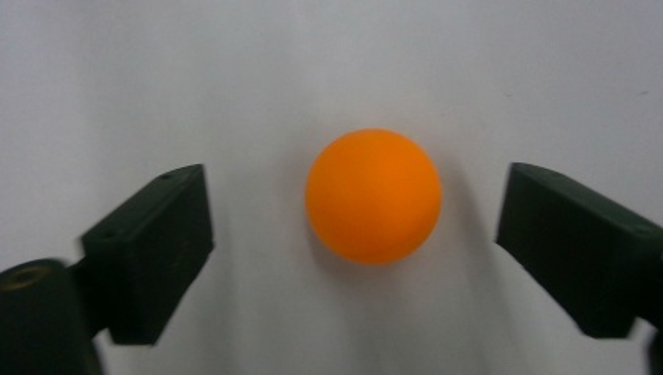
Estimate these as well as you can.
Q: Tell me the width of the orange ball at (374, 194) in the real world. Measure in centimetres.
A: 3.8 centimetres
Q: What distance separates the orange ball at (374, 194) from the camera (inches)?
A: 3.4 inches
